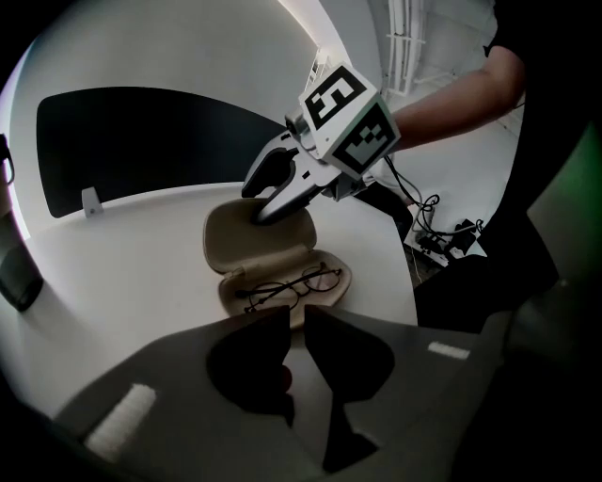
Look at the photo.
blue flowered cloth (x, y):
can't see any blue flowered cloth
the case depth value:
16.9 cm
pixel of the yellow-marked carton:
no yellow-marked carton in this image
